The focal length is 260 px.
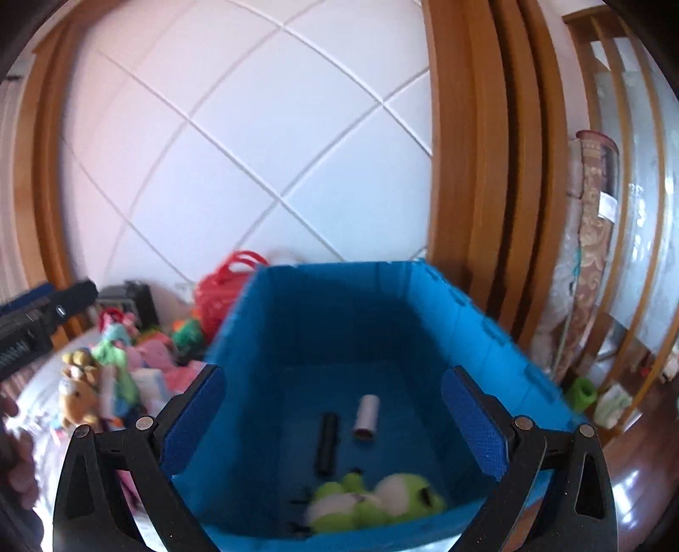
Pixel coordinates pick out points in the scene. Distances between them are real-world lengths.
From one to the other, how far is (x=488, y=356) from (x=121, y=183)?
1144 mm

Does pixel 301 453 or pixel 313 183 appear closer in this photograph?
pixel 301 453

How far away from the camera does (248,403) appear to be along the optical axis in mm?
361

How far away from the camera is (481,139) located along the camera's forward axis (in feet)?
1.739

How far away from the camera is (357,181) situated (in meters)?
0.706

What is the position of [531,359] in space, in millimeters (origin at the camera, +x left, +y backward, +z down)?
(-795, -815, 278)

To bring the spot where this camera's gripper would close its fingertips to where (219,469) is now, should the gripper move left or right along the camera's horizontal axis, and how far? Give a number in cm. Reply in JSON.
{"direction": "left", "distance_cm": 12.6}

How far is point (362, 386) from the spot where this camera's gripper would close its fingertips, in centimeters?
55.2

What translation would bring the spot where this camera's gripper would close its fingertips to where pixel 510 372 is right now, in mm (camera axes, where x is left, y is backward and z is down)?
(-231, -148, 72)

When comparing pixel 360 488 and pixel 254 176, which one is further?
pixel 254 176

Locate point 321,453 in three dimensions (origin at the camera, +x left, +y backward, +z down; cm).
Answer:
(2.5, -43.8, 31.6)

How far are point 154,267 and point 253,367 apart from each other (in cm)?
66.8

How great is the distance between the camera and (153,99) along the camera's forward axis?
1.756 ft

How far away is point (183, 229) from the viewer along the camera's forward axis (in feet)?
2.417

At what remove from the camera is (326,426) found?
0.494 m

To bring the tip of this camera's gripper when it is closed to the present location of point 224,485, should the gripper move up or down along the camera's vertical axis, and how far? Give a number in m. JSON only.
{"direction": "down", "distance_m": 0.179}

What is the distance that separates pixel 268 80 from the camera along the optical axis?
0.562 meters

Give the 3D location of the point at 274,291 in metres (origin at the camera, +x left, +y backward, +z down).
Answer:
(0.146, -0.625, 0.003)

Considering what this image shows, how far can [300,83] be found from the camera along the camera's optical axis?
0.574 metres

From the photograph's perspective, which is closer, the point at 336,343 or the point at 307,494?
the point at 307,494

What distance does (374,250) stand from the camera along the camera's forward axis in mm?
793

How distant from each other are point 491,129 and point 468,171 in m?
0.144

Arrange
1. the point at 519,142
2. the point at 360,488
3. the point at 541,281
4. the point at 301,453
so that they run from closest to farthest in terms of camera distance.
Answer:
1. the point at 360,488
2. the point at 301,453
3. the point at 519,142
4. the point at 541,281

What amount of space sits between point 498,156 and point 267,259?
0.744 m

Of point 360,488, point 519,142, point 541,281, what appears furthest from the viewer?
point 541,281

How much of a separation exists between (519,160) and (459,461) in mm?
763

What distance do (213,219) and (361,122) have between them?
0.529 meters
